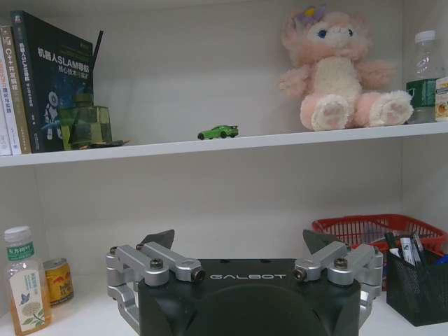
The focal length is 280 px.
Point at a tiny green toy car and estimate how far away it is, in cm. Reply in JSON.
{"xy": [218, 132], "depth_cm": 51.3}
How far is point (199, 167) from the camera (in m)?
0.716
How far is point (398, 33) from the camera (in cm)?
66.2
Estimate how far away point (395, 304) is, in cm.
51.9
